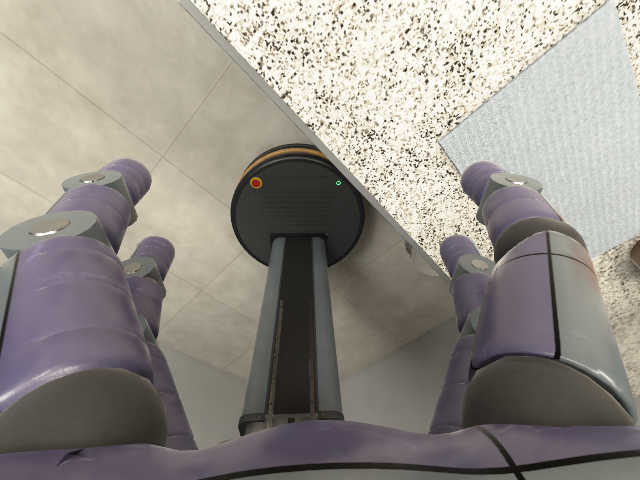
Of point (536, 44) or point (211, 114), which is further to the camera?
point (211, 114)

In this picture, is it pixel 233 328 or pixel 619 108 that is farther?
pixel 233 328

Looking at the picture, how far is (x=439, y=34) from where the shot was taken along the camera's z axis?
1.098 feet

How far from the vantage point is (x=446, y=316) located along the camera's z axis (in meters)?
1.988

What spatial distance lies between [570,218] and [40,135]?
6.146ft

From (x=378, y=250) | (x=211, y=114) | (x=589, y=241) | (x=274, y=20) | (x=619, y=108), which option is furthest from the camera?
(x=378, y=250)

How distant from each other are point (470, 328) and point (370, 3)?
369 millimetres

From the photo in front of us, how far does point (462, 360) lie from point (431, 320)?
6.964ft

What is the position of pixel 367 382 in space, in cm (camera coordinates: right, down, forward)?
(37.2, 111.5, 217.3)

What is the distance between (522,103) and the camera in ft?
1.225

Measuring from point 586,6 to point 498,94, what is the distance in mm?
120

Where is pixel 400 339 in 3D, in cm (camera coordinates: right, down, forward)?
(61.1, 75.6, 210.9)

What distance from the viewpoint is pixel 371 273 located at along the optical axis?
1.739 meters

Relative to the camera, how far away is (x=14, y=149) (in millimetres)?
1253

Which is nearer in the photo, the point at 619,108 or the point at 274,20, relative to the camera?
the point at 274,20

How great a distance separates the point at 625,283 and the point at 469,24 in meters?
0.627

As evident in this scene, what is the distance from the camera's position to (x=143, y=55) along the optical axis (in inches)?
42.69

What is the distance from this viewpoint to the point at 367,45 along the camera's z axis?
0.338 meters

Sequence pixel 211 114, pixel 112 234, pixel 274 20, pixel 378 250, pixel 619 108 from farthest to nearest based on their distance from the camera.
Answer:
1. pixel 378 250
2. pixel 211 114
3. pixel 619 108
4. pixel 274 20
5. pixel 112 234

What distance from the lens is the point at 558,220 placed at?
0.276ft

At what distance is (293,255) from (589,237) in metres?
0.865

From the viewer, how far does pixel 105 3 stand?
997 millimetres

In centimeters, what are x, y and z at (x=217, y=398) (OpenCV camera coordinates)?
(-76.0, 117.5, 205.9)
